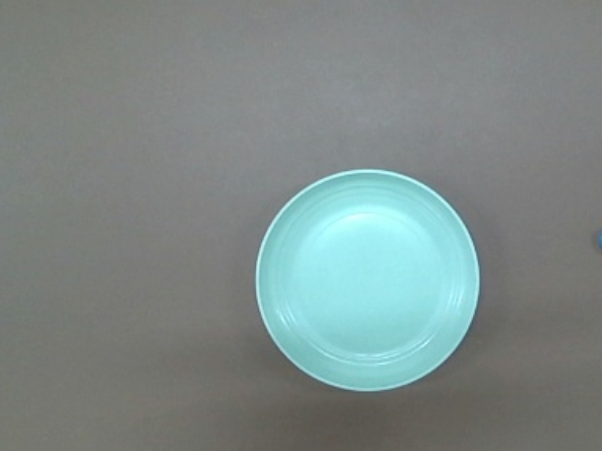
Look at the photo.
From the viewpoint of this photo, the spot at pixel (148, 73) is 57.1 cm away.
From the viewpoint of this photo, the spot at pixel (129, 395) is 58.8 cm away.
From the viewpoint of this photo, the spot at pixel (308, 0) is 55.2 cm away.
From the viewpoint of this photo, the spot at pixel (134, 208) is 57.9 cm away.
From the viewpoint of this photo, the spot at pixel (480, 418) is 55.3 cm away.
